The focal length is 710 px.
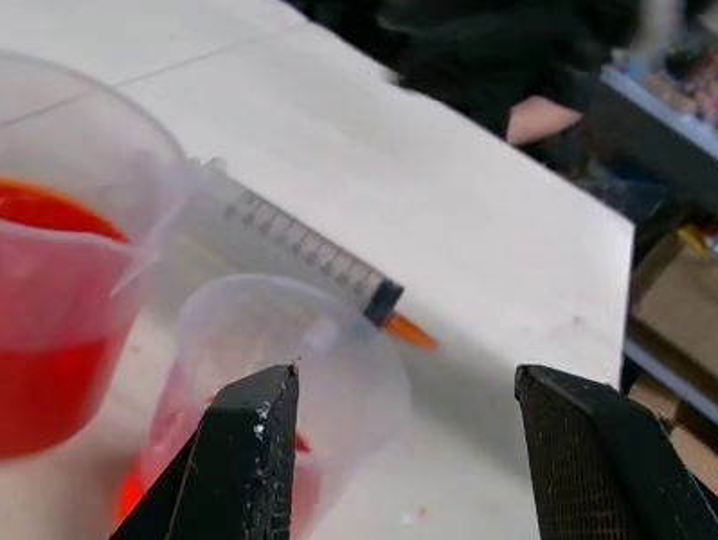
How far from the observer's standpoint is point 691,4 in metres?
0.297

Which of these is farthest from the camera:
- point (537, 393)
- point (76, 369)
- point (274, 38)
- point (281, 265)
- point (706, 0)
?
point (274, 38)

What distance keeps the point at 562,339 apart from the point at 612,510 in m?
0.451

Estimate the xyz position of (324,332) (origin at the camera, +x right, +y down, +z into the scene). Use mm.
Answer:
(-12, 23, 254)

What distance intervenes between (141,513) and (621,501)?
0.153 feet

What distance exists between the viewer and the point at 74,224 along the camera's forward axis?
270 millimetres

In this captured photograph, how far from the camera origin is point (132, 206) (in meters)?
0.266

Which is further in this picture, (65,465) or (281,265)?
(281,265)

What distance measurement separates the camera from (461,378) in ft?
1.330

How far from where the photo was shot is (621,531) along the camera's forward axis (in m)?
0.066

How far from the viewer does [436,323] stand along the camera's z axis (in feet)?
1.438

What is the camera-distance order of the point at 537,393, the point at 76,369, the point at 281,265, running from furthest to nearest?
the point at 281,265 → the point at 76,369 → the point at 537,393

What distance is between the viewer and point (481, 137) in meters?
0.761

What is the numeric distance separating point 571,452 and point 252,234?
1.038ft

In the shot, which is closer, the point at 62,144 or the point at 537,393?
the point at 537,393

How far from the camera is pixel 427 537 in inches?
12.04

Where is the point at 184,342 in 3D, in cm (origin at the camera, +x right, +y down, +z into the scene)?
(-5.3, 2.2, 21.3)

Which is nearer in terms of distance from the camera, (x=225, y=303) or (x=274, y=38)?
(x=225, y=303)

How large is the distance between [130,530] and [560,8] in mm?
271

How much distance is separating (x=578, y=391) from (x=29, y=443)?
219mm

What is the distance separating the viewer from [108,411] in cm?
28.0

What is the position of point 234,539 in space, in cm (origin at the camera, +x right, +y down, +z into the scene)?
(-1.1, 2.4, 6.1)

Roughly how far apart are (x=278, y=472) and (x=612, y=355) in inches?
19.11
